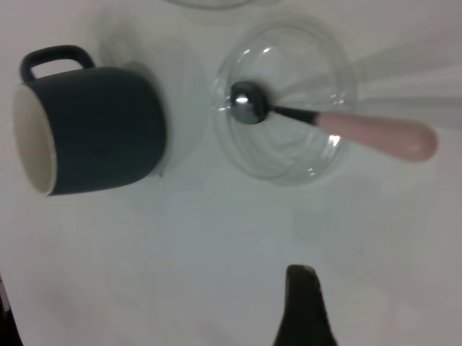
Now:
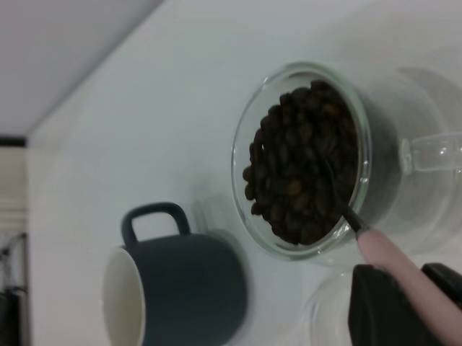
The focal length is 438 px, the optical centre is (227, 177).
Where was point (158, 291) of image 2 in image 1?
[64, 115]
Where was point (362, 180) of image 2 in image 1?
out of view
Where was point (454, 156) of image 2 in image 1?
out of view
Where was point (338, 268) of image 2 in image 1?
[236, 50]
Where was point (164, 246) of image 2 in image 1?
[66, 78]
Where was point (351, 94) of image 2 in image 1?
out of view
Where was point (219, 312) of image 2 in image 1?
[139, 135]
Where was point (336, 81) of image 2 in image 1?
out of view
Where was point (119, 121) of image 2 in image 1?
out of view
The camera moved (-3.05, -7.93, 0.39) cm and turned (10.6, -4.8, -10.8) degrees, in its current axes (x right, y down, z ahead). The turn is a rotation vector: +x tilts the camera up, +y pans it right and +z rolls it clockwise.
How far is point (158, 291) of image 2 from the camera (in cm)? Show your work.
Match in image 1: (64, 115)
Lens distortion: small
Without the rotation = (64, 115) rotated by (-10.6, 4.8, 10.8) degrees = (113, 172)
Disparity in y = 172 - 291 = -119 px
Pixels from centre = 172 - 177 = -5 px
Depth = (focal length * move down - pixels from centre * move ahead) / disparity = (438 * (-7.93) - (-5) * 0.39) / (-119) = (-3473.34 - (-1.95)) / (-119) = -3471.39 / (-119) = 29.2 cm
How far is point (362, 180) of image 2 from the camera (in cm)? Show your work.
Match in image 1: out of view, so can't triangulate
Estimated depth ≈ 17.5 cm
